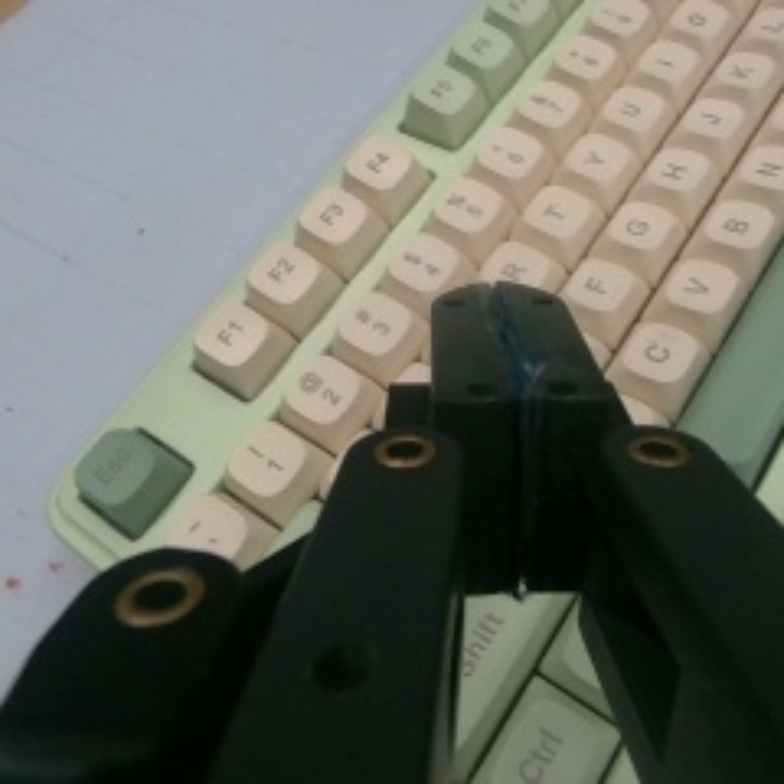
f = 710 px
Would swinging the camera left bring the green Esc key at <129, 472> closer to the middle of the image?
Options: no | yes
yes
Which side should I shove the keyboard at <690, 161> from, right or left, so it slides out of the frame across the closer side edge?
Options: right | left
left
